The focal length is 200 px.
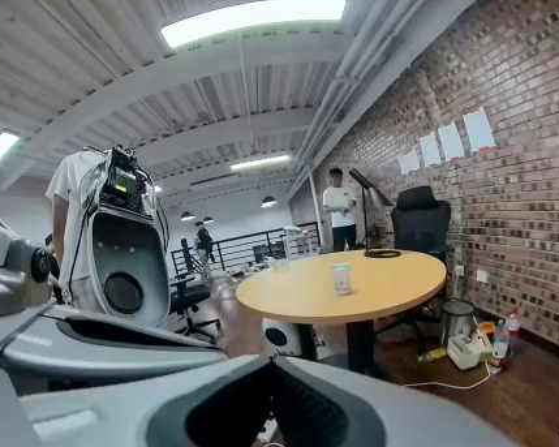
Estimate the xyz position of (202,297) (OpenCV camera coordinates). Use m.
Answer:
(-0.815, 0.766, 1.873)

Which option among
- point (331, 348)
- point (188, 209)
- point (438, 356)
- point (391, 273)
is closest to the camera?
point (391, 273)

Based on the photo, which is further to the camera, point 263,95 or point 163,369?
point 263,95

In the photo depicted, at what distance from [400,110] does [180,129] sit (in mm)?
3359

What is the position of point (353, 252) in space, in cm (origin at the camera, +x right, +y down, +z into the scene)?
(52.4, 19.1, 132.5)

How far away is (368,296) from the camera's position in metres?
0.571

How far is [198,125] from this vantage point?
129.15 inches

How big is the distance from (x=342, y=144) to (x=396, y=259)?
3.258m

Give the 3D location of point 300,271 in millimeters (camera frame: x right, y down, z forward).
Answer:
(118, 266, 1062)

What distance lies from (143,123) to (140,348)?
3.739 m

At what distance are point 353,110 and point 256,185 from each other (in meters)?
3.066

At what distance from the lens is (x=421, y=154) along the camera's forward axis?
1793 millimetres

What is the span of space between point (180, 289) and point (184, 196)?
4.067 metres

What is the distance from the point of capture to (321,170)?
5047 mm

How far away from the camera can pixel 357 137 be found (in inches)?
119.64

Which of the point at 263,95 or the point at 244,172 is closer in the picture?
the point at 263,95

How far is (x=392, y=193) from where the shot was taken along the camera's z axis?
2401 mm

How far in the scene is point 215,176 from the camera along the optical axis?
16.408 feet

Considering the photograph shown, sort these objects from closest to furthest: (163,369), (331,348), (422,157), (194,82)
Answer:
(163,369)
(331,348)
(422,157)
(194,82)

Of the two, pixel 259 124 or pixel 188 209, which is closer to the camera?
pixel 259 124

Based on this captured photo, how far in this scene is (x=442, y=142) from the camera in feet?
4.905

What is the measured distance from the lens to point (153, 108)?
246.0 centimetres

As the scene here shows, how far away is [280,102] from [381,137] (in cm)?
177.0
